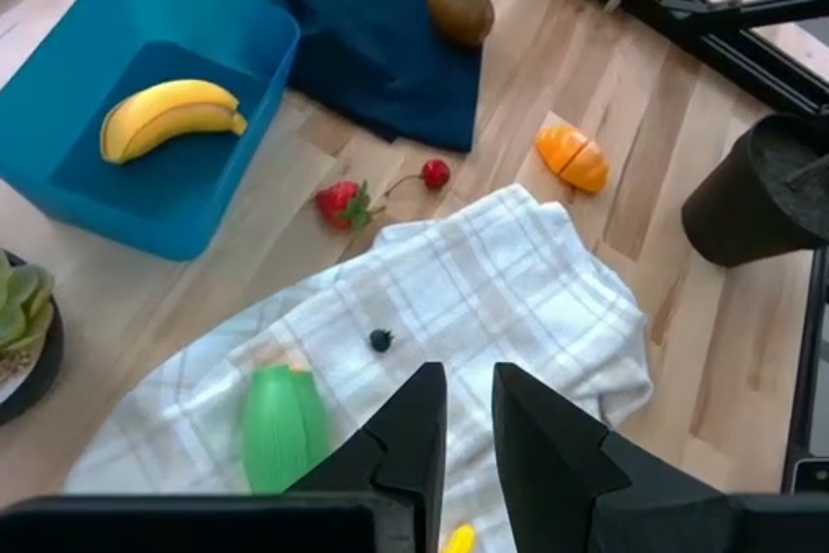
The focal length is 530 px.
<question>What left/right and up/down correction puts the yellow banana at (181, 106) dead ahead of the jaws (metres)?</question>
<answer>left: 0.175 metres and up: 0.056 metres</answer>
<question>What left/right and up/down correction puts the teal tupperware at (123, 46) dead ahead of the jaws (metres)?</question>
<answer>left: 0.229 metres and up: 0.097 metres</answer>
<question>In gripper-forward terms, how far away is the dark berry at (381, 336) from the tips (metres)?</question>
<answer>roughly 0.215 metres</answer>
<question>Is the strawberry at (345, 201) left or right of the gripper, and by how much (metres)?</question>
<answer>left: 0.070 metres</answer>
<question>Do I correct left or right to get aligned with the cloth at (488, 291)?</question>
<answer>right</answer>
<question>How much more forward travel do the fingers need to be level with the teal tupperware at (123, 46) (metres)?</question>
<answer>roughly 0.314 metres</answer>
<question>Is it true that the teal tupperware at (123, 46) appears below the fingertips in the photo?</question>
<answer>no</answer>
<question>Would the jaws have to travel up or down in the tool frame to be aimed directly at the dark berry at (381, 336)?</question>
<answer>down</answer>
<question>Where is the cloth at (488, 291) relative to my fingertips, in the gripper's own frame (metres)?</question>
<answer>right: 0.033 metres, down: 0.073 metres and forward: 0.273 metres</answer>
